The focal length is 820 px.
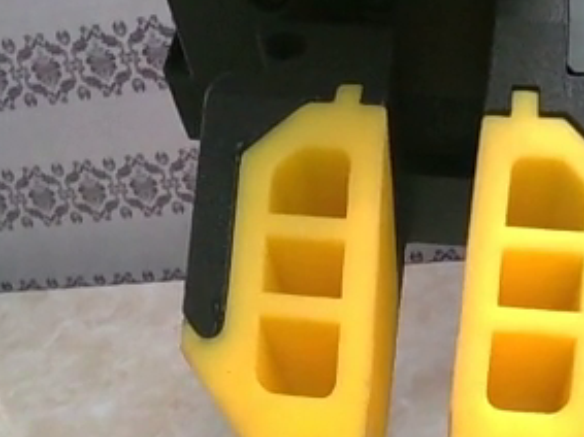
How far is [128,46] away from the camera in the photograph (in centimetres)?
78.8

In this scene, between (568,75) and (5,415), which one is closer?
(568,75)

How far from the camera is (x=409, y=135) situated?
0.15 m

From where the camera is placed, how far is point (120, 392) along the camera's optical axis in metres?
0.66

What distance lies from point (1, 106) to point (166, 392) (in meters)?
0.38

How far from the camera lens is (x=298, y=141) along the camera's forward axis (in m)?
0.11

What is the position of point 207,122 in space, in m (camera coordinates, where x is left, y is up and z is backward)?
(0.012, 0.014, -0.118)

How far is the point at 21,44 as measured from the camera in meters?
0.82

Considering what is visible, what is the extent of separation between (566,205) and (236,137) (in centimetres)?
4.7

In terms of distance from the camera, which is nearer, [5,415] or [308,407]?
[308,407]

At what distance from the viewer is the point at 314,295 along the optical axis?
0.378 feet

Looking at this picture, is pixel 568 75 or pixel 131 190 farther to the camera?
pixel 131 190

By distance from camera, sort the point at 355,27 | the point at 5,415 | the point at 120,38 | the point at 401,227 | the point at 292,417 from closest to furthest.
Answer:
the point at 292,417, the point at 355,27, the point at 401,227, the point at 5,415, the point at 120,38

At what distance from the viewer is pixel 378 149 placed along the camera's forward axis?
11.1 centimetres

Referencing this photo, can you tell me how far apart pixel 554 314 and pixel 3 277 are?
36.95 inches

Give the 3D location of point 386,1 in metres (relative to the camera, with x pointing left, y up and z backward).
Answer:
(-0.014, 0.033, -0.122)

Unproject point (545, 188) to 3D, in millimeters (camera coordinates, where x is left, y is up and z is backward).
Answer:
(-35, 4, -109)

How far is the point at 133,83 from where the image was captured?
806 millimetres

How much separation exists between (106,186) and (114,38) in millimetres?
162

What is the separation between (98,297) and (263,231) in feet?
2.40

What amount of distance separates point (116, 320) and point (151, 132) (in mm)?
190

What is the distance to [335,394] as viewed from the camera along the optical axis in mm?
103

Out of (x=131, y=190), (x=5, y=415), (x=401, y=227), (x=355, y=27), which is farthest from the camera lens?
(x=131, y=190)
